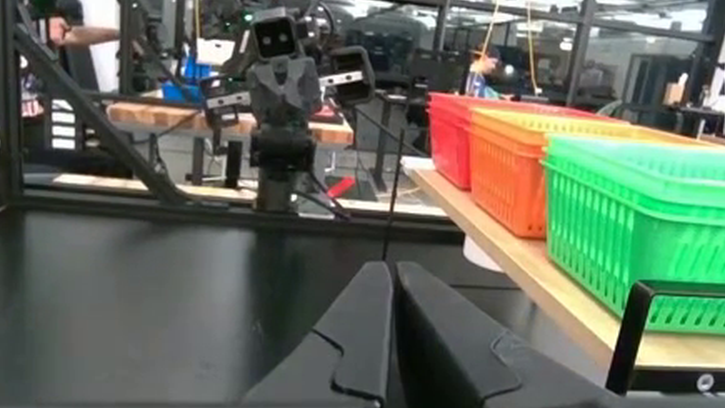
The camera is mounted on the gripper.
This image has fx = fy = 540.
Looking at this photo, is the spot at <320, 235> or the spot at <45, 283> farther from where the picture was taken?
A) the spot at <45, 283>
B) the spot at <320, 235>
-> B) the spot at <320, 235>
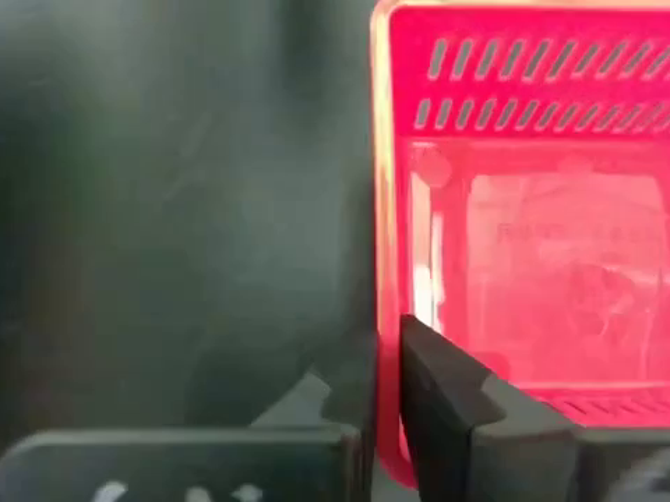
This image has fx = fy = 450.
Looking at this photo, is the spot at <635, 36> or the spot at <43, 169> farther from where the picture was taken?
A) the spot at <635, 36>
B) the spot at <43, 169>
-> B) the spot at <43, 169>
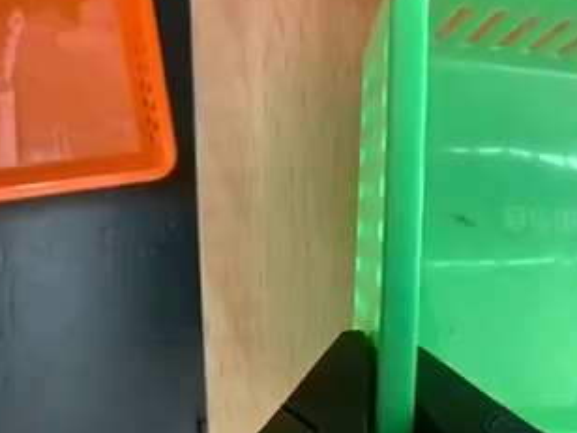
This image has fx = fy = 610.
Looking at this photo, is the spot at <353, 111> or the spot at <160, 154> farther from where the picture was taken?
A) the spot at <160, 154>
B) the spot at <353, 111>
-> A) the spot at <160, 154>
